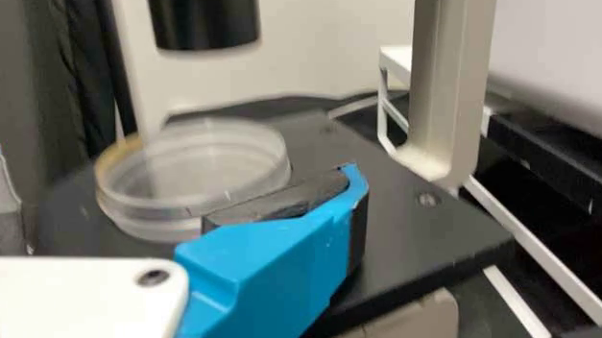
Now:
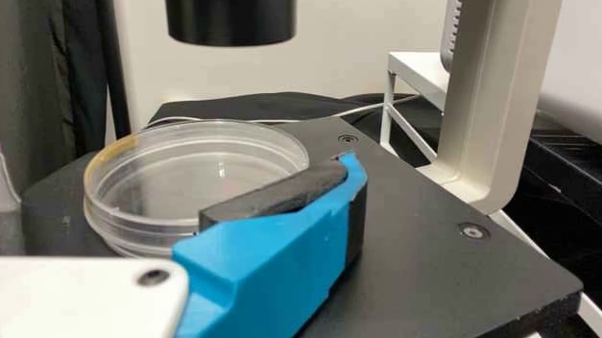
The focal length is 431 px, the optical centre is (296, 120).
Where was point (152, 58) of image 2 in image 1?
[156, 70]
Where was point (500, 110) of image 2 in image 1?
[453, 94]
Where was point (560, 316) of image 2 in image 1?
[496, 263]
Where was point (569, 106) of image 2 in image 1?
[540, 88]
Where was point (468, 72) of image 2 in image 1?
[425, 63]
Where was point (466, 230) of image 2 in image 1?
[422, 201]
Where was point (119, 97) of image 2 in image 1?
[127, 110]
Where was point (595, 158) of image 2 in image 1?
[564, 135]
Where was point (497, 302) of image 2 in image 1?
[438, 252]
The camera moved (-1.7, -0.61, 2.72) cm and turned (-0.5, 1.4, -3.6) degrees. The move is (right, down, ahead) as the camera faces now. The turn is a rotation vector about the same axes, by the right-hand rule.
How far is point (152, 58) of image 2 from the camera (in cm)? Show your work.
Same point in image 1: (156, 70)
Lens distortion: small
Without the rotation = (156, 70) rotated by (0.5, -1.4, 3.6) degrees = (148, 57)
Parallax in x = 148 - 152 = -4 px, too small to triangulate
Depth ~ 87.3 cm
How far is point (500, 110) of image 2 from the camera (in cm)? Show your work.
Same point in image 1: (453, 94)
Lens distortion: small
Without the rotation = (453, 94) rotated by (0.5, -1.4, 3.6) degrees = (443, 100)
Parallax in x = 443 - 500 = -57 px
Pixels from centre = 443 - 296 = 147 px
Depth = (focal length * move right - pixels from centre * move ahead) / parallax = (431 * (-1.7) - 147 * 2.72) / (-57) = (-732.7 - 399.84) / (-57) = -1132.54 / (-57) = 19.9 cm
